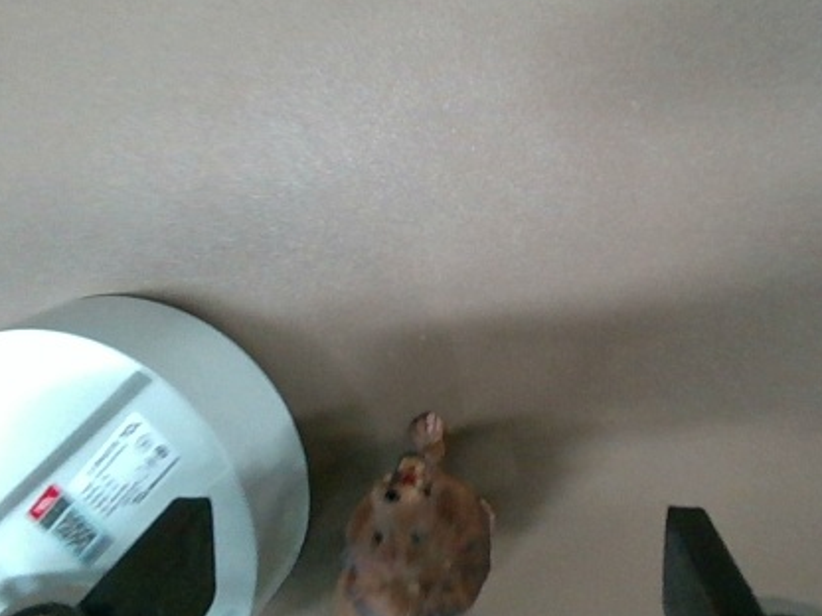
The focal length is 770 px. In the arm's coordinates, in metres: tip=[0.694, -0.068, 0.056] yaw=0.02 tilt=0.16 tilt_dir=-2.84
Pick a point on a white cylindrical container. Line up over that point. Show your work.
White cylindrical container: pixel (50, 435)
Where the gripper would land: (440, 550)
Gap right in the picture ≈ -0.116 m
Gap up in the picture ≈ 0.010 m
Picture right, in the arm's axes = (cos(yaw), sin(yaw)) = (cos(0.02), sin(0.02)) = (1.000, 0.020)
Picture up, in the arm's axes = (-sin(yaw), cos(yaw)) = (-0.020, 1.000)
Move = gap right × picture right + gap up × picture up = -0.116 × (1.000, 0.020) + 0.010 × (-0.020, 1.000) = (-0.116, 0.008) m
Target = tip + move = (0.694, -0.068) + (-0.116, 0.008) = (0.578, -0.060) m
Distance to move = √((-0.116)² + 0.008²) = 0.116 m
Lined up to begin with (within 0.02 m)? 0.116 ≥ 0.02, so no
